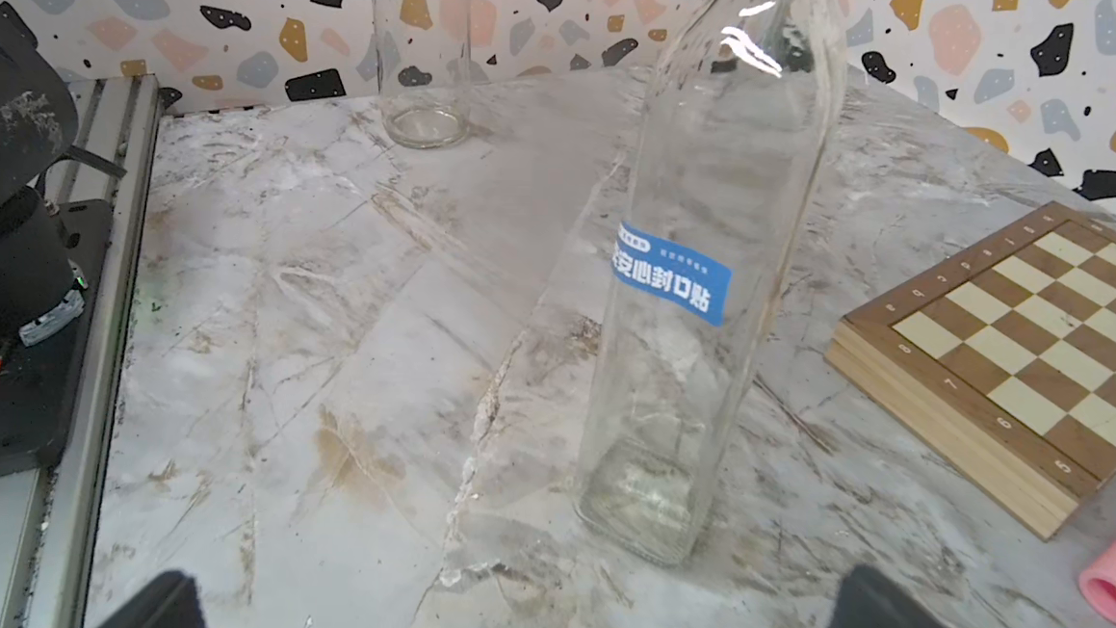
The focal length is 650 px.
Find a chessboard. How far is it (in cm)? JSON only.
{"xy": [1036, 352], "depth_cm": 34.1}
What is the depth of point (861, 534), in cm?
28.9
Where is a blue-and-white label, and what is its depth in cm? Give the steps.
Pixel: (658, 268)
Edges: (617, 244), (725, 298)
Span in pixels = √((725 - 617)² + (298 - 244)²) = 121 px
Actual span ≈ 3.9 cm
Distance from the camera = focal length × actual span / span in pixels = 650 × 3.9 / 121 = 21.0 cm
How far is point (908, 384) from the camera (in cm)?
32.9
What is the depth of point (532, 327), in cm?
38.0
